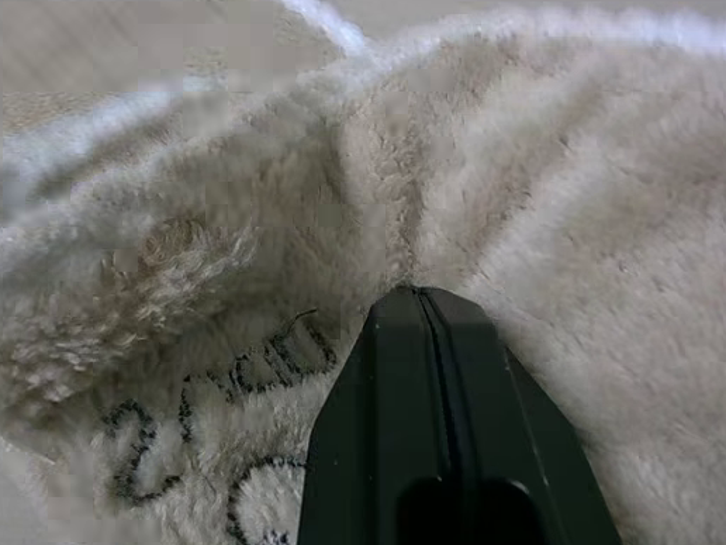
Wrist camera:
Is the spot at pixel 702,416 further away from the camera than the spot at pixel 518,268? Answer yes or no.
no

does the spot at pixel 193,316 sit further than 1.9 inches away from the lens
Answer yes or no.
yes

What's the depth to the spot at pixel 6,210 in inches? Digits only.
3.4

